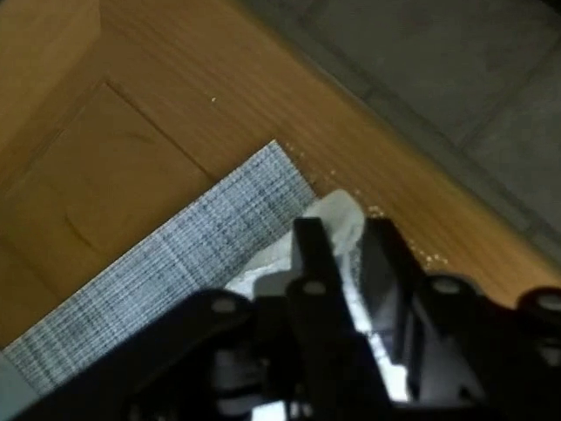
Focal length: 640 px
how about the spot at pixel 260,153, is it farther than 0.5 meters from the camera No
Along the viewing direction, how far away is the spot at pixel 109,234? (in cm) 36 centimeters
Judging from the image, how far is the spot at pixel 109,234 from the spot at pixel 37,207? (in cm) 5 centimeters
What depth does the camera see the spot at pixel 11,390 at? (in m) 0.34 meters
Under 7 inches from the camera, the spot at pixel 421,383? Yes
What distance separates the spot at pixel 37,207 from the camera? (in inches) 14 inches
